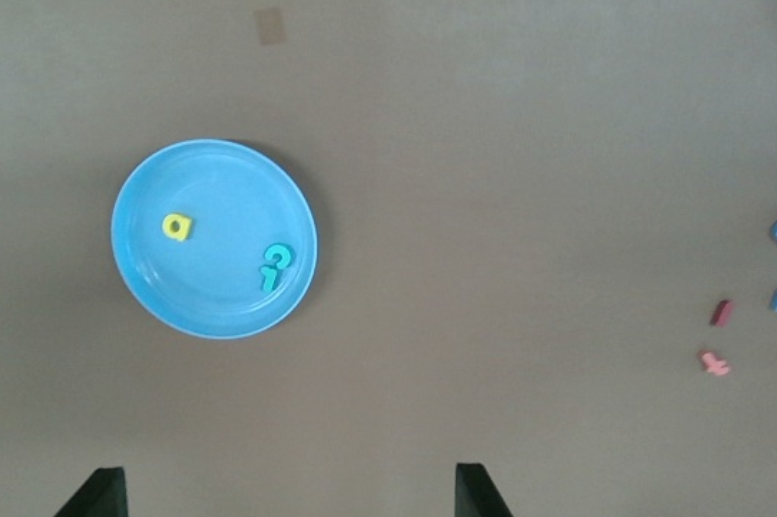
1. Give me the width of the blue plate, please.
19.5 centimetres
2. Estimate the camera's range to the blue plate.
54.2 centimetres
